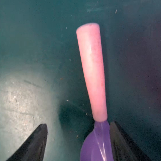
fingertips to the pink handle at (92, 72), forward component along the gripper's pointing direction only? 1.2 inches.
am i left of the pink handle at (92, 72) Yes.
